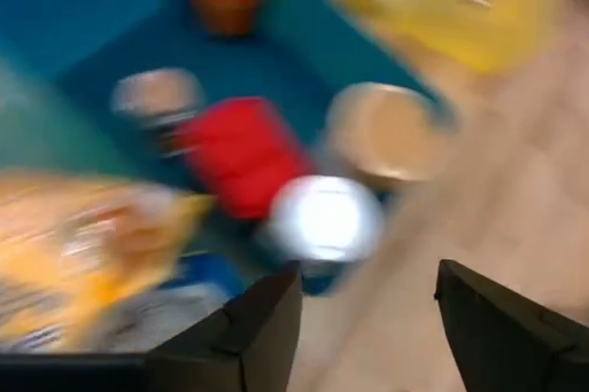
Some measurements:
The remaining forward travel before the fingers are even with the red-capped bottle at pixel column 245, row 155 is 107 mm.
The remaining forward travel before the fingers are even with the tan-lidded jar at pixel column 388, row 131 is 112 mm.
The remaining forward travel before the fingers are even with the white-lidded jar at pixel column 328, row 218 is 77 mm.
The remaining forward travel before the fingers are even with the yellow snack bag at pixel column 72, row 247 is 47 mm.
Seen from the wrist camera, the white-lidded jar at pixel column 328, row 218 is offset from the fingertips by 16 mm to the left.
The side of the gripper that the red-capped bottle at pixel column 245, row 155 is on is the left.
